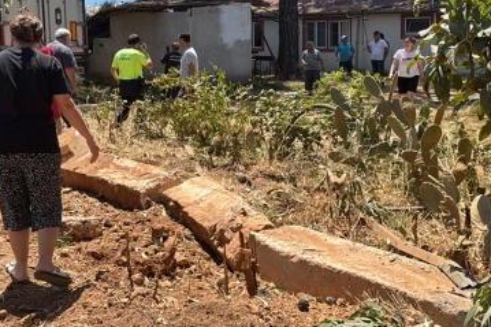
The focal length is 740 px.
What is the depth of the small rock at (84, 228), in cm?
477.0
